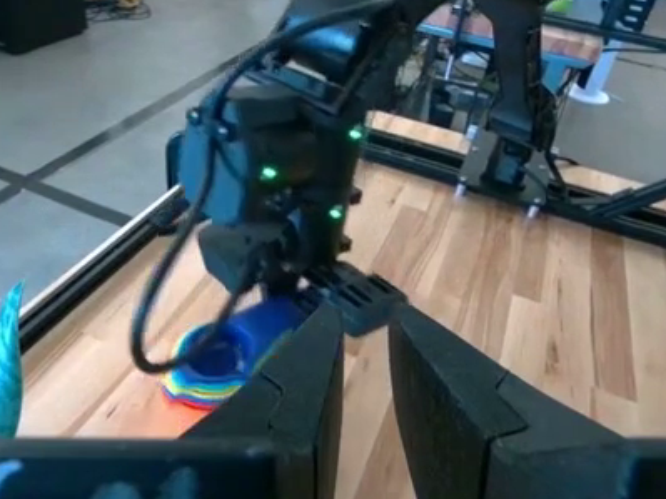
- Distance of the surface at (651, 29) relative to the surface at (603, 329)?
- Approximately 1499 mm.
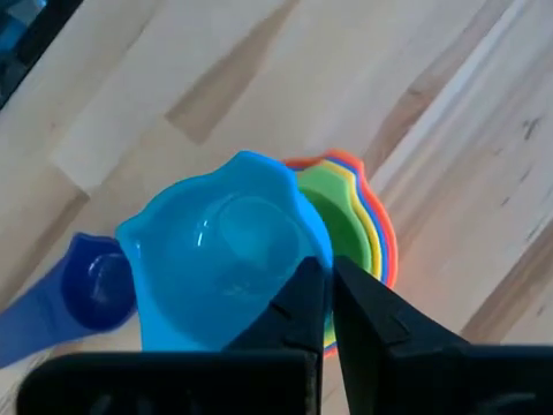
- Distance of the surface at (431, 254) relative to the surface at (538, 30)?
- Approximately 138 mm.
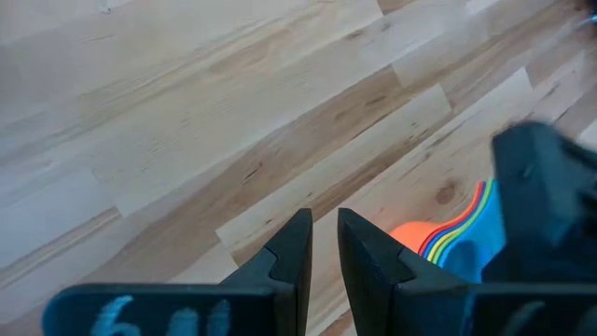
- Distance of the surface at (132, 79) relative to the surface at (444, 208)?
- Approximately 320 mm.
